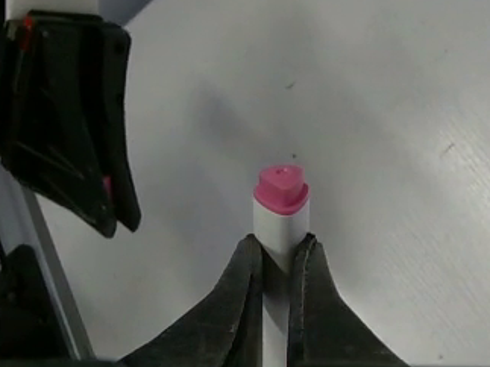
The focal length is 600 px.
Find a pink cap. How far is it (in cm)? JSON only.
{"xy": [281, 191], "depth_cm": 13.2}
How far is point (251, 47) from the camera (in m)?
0.602
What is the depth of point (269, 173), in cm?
13.5
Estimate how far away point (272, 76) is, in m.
0.580
